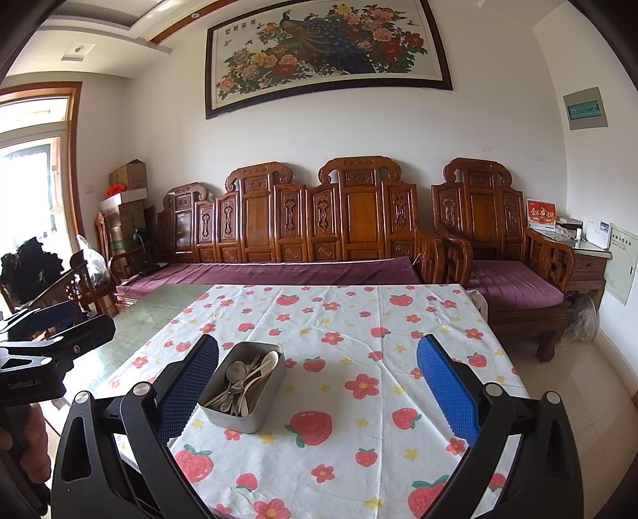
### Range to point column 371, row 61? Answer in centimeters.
115.6

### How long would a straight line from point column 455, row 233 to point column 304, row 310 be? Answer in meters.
1.120

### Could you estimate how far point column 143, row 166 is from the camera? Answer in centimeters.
175.9

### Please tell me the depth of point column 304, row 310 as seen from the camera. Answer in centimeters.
76.5

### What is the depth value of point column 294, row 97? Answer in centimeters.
137.3

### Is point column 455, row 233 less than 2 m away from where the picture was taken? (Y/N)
Y

